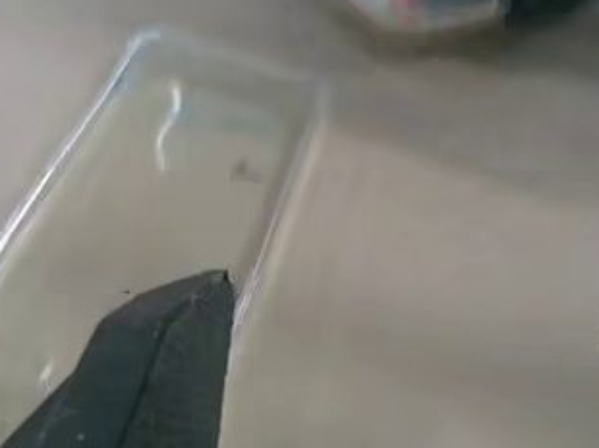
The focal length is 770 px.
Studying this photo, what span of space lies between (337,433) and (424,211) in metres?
0.073

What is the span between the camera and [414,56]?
0.816 ft

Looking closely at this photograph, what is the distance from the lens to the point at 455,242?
19.5cm

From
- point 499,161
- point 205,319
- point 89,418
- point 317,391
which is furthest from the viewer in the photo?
point 499,161

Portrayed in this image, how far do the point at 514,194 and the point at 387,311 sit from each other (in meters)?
0.062

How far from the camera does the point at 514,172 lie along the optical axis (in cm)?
21.8

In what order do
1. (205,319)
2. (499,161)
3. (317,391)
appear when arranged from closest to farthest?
(205,319) → (317,391) → (499,161)

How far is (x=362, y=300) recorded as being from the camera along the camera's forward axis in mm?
177

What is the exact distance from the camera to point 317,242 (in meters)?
0.188

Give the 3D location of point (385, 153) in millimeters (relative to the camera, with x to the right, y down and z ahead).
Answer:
(24, -20, 215)

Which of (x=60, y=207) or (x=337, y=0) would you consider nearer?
(x=60, y=207)

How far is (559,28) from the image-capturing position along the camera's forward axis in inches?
10.84

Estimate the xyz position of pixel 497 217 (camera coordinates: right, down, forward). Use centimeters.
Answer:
(5.4, -0.2, 20.3)

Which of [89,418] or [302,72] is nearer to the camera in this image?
[89,418]

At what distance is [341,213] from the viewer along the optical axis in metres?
0.196

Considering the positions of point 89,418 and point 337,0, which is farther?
point 337,0

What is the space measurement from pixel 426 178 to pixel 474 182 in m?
0.014

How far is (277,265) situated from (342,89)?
0.073m

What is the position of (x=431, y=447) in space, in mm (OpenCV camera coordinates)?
(27, 45, 150)

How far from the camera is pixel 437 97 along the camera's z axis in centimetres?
23.7

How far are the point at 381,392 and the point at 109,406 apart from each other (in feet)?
0.326

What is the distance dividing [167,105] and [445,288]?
0.092 meters

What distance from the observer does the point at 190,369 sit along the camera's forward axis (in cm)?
8.3
